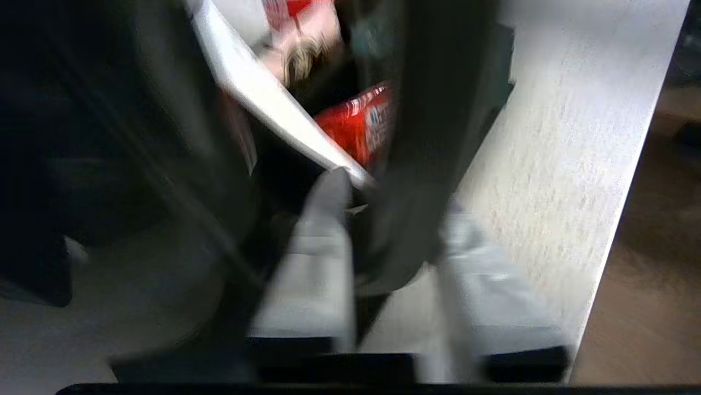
Between the point at [606, 324] and the point at [668, 128], the one more in the foreground is the point at [606, 324].
Relative to the camera, the point at [572, 105] is deeper than the point at [572, 215] by 0.039 m.
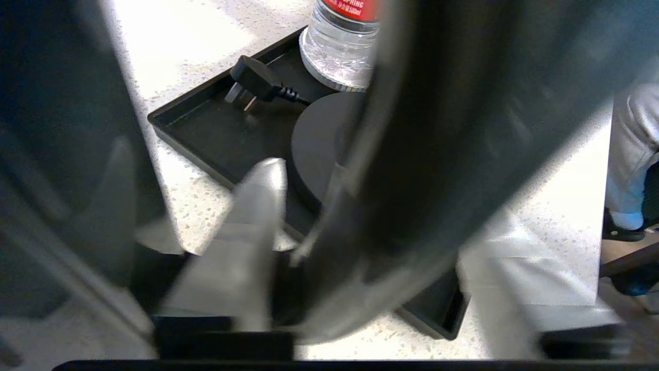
Between the point at [405, 318] and the loose plug at [252, 83], the one more in the foreground is the point at [405, 318].
Relative to the camera, the point at [128, 19] is deeper than the point at [581, 275] by 0.039 m.
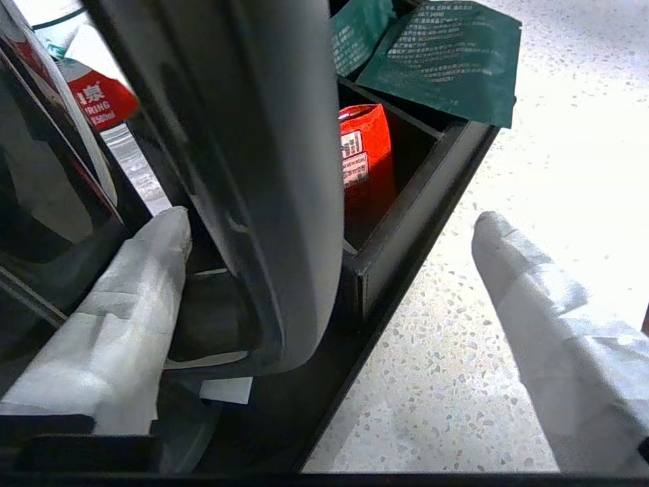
Between the tray wall at [420, 202] and the point at [368, 38], the one more in the foreground is the tray wall at [420, 202].
Relative to the camera, the point at [583, 217] is deeper than the point at [493, 335] by 0.033 m.
